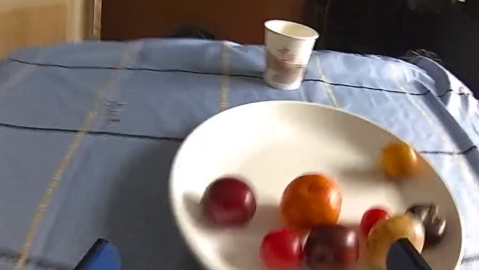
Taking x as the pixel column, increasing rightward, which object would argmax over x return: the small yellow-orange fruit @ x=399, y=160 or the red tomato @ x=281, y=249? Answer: the small yellow-orange fruit
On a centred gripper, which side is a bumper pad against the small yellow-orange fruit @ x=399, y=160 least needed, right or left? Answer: left
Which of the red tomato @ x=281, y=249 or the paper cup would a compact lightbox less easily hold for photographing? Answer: the paper cup
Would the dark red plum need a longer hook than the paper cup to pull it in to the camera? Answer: no
